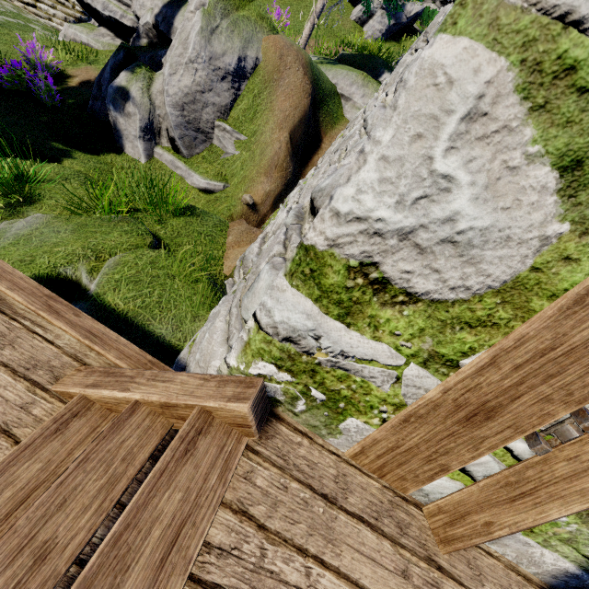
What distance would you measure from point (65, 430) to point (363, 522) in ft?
4.74

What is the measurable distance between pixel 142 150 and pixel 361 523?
6.56 m

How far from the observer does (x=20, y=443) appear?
1.26m

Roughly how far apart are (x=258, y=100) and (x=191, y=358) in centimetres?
531

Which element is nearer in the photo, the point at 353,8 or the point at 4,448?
the point at 4,448

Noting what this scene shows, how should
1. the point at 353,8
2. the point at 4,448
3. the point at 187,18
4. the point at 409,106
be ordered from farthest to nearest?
the point at 353,8
the point at 187,18
the point at 4,448
the point at 409,106

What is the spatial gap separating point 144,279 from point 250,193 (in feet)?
10.1

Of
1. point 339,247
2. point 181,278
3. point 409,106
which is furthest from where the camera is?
point 181,278

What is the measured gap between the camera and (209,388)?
1.37 meters

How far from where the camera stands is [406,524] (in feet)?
4.79

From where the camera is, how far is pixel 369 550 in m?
1.27

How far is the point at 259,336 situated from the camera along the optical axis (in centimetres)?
139

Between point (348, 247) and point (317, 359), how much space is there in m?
0.54

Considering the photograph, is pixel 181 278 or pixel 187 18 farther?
pixel 187 18

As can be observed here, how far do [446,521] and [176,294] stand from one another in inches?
116

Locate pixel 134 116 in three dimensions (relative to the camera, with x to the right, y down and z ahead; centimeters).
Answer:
(-291, -325, 538)

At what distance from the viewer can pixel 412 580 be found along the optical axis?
1279 mm

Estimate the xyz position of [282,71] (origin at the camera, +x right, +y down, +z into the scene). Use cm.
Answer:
(-23, -422, 557)

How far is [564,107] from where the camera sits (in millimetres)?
758

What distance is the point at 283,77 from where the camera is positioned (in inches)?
220

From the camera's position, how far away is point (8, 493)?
1.13m

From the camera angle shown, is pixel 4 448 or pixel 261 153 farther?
pixel 261 153

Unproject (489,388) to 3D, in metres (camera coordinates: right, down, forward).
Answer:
(0.77, 0.37, 1.17)
